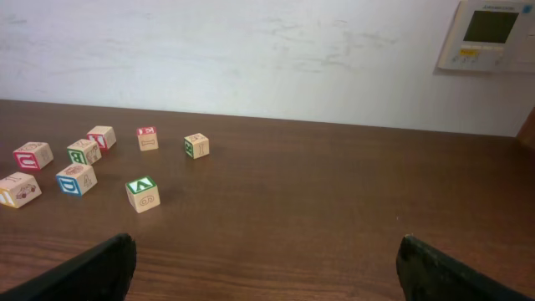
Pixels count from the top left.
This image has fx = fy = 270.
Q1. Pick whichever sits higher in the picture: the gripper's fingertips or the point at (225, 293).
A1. The gripper's fingertips.

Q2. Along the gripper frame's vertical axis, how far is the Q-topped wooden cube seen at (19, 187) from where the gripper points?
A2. 10.9 centimeters down.

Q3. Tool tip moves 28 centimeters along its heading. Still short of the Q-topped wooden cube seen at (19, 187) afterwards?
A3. No.

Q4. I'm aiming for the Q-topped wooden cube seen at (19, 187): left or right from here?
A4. left

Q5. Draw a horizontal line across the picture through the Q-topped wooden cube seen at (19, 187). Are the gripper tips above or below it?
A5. Below.

